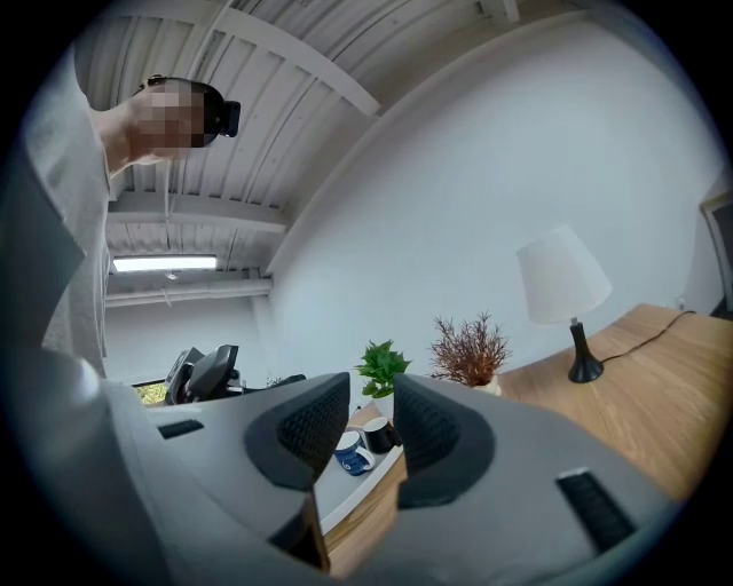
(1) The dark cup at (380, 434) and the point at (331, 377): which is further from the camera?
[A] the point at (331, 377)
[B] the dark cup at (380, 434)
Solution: B
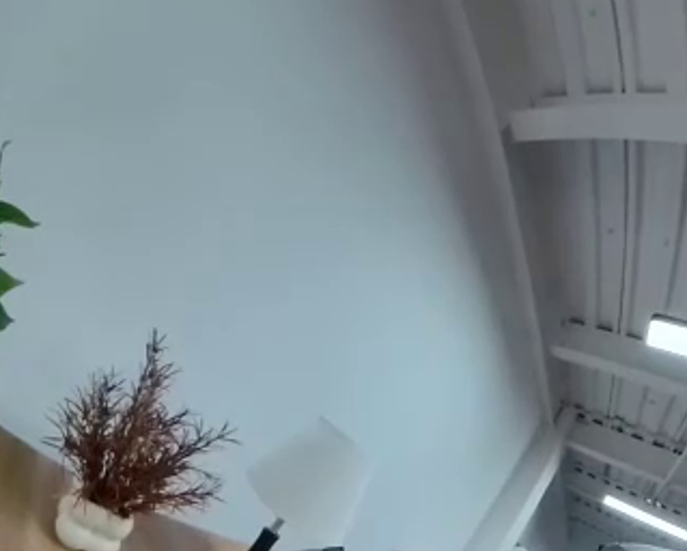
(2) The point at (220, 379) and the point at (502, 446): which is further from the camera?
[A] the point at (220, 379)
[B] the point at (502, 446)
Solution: B
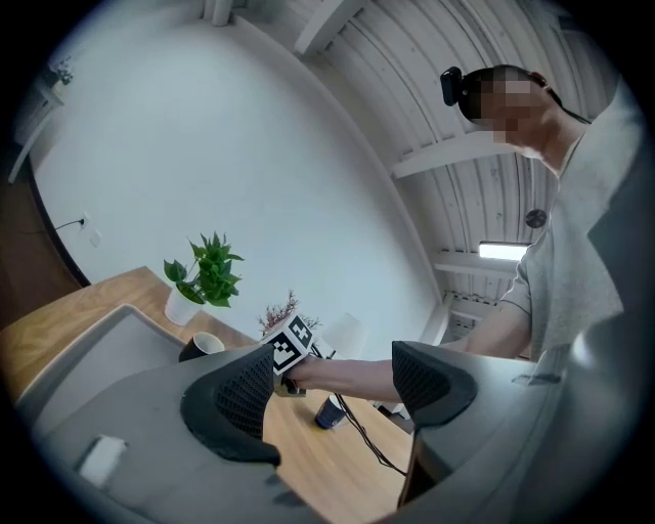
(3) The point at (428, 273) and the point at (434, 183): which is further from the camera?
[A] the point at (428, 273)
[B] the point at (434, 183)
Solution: A
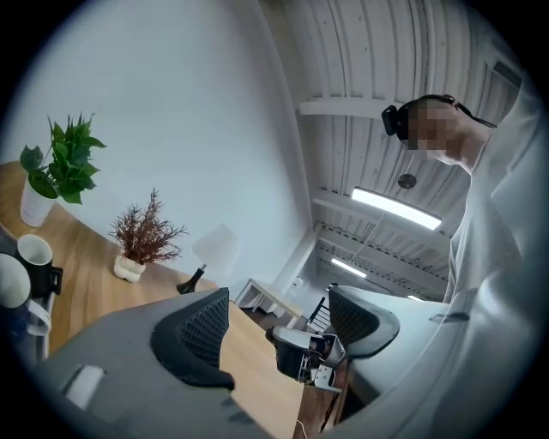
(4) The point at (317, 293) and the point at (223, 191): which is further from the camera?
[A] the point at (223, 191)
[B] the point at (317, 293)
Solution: B
